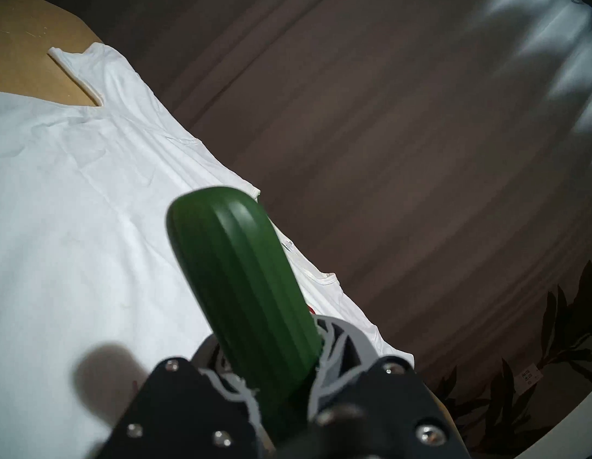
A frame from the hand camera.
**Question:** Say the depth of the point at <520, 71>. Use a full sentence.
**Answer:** The estimated depth of the point at <520, 71> from the camera is 92.5 centimeters.

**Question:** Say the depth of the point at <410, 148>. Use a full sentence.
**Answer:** The estimated depth of the point at <410, 148> from the camera is 101.1 centimeters.

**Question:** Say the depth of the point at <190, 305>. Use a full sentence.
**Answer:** The estimated depth of the point at <190, 305> from the camera is 15.9 centimeters.

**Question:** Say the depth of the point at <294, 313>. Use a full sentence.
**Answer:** The estimated depth of the point at <294, 313> from the camera is 8.5 centimeters.

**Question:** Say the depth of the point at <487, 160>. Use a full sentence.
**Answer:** The estimated depth of the point at <487, 160> from the camera is 99.1 centimeters.

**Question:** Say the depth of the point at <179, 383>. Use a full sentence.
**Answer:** The estimated depth of the point at <179, 383> from the camera is 7.0 centimeters.

